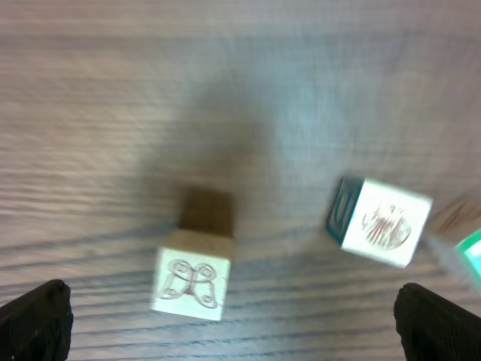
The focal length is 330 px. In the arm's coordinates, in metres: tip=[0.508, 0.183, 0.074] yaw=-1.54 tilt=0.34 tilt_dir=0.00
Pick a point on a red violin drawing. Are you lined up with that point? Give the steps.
Red violin drawing: pixel (188, 281)
Where the gripper would land: (239, 234)
Offset right in the picture ≈ -0.022 m
Offset up in the picture ≈ -0.013 m
Picture right, in the arm's axes = (cos(yaw), sin(yaw)) = (cos(-1.54), sin(-1.54)) = (0.031, -1.000)
Picture up, in the arm's axes = (-sin(yaw), cos(yaw)) = (1.000, 0.031)
Move = offset right * picture right + offset up * picture up = -0.022 * (0.031, -1.000) + (-0.013) * (1.000, 0.031) = (-0.014, 0.022) m
New position = tip + move = (0.508, 0.183) + (-0.014, 0.022) = (0.494, 0.205) m
Distance to move = sqrt((-0.014)^2 + 0.022^2) = 0.026 m
Lined up (within 0.02 m)? 0.026 >= 0.02, so no
